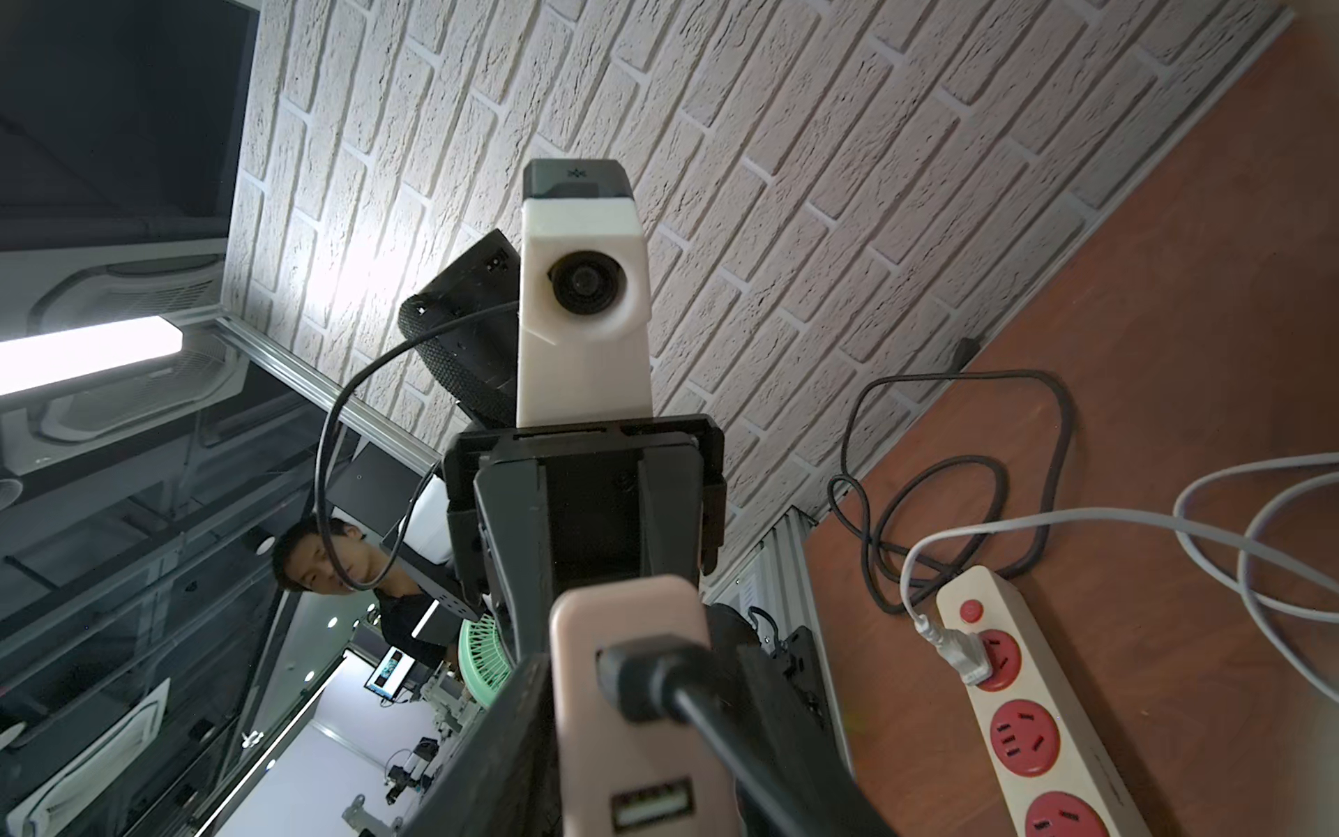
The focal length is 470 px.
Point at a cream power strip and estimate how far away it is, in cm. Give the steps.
Pixel: (1029, 697)
Edges: (984, 742), (1075, 694)
Apparent size = sqrt((1075 - 984)**2 + (742 - 694)**2) = 103 px
Real size ~ 5.6 cm
Depth = focal length * real size / apparent size = 470 * 5.6 / 103 = 25.6 cm
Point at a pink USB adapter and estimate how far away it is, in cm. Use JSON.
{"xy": [611, 755], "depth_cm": 7.1}
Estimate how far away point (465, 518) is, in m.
0.187
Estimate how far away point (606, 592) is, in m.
0.080
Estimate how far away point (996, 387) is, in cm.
45.7
